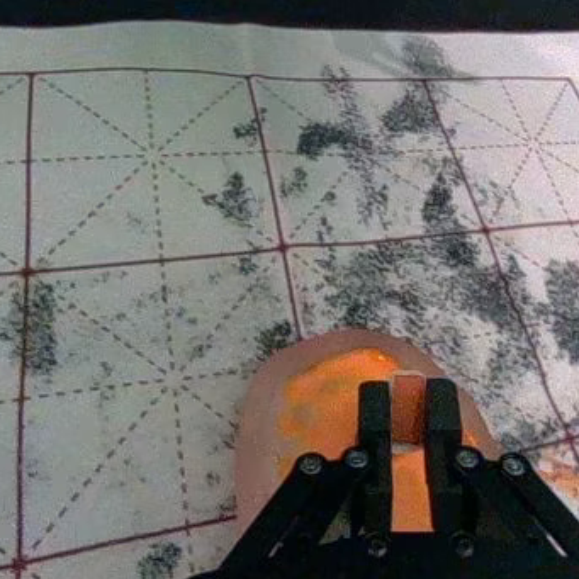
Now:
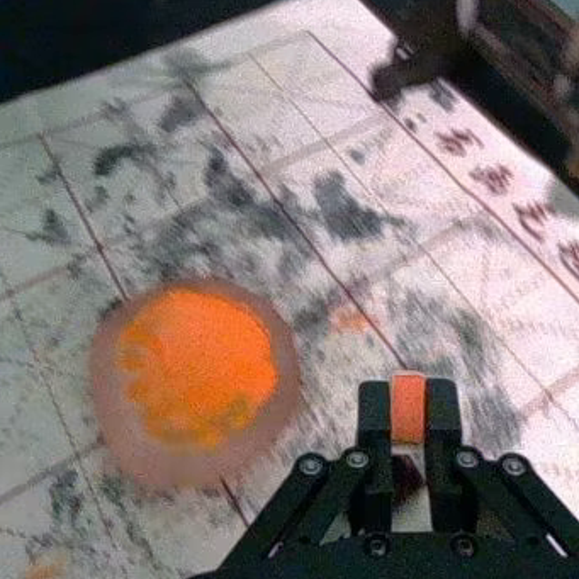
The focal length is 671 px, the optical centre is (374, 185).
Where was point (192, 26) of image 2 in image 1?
[445, 19]
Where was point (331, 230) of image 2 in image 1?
[560, 338]
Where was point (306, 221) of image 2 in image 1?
[532, 315]
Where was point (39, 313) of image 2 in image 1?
[190, 303]
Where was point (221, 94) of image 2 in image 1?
[460, 112]
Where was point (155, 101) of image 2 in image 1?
[384, 89]
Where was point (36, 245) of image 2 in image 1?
[209, 212]
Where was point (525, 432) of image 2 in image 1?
out of view
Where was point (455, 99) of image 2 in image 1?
out of view
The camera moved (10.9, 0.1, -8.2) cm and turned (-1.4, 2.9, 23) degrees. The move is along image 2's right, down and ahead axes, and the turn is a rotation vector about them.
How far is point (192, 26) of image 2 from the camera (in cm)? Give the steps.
Match in image 1: (445, 19)
Lens distortion: small
With the camera's turn undone = (445, 19) rotated by (1.4, -2.9, -23) degrees = (338, -6)
Parallax in x = 338 - 192 = 146 px
Pixels from centre = 338 - 374 = -36 px
Depth = (focal length · move right - pixels from centre · move ahead) / parallax = (671 · 10.9 - (-36) · (-8.2)) / 146 = (7313.9 - 295.2) / 146 = 7018.7 / 146 = 48.1 cm
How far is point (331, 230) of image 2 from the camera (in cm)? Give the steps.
Match in image 1: (560, 338)
Lens distortion: small
With the camera's turn undone = (560, 338) rotated by (1.4, -2.9, -23) degrees = (565, 243)
Parallax in x = 565 - 331 = 234 px
Pixels from centre = 565 - 374 = 191 px
Depth = (focal length · move right - pixels from centre · move ahead) / parallax = (671 · 10.9 - 191 · (-8.2)) / 234 = (7313.9 - (-1566.2)) / 234 = 8880.1 / 234 = 37.9 cm
